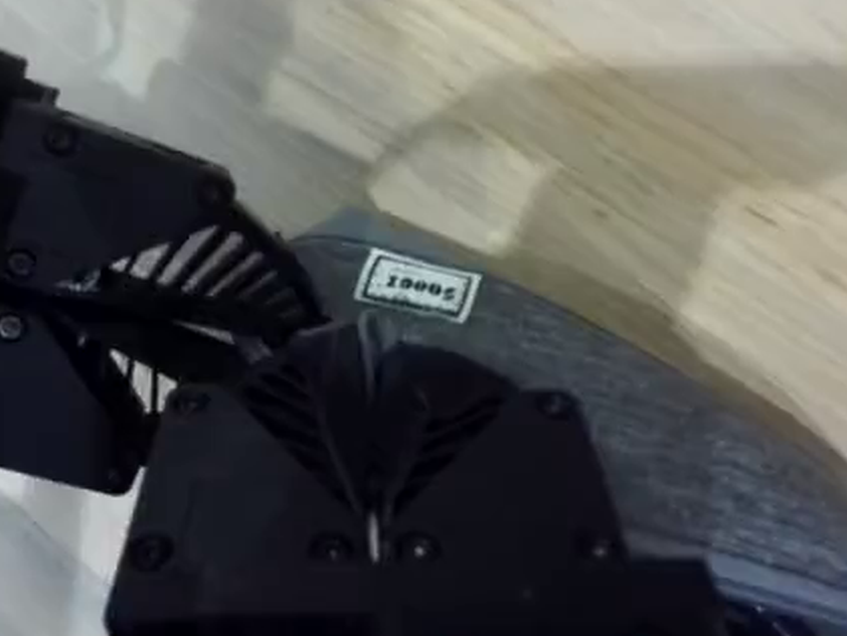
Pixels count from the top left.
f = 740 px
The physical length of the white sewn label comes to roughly 3.5 cm.
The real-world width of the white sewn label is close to 1.6 cm.
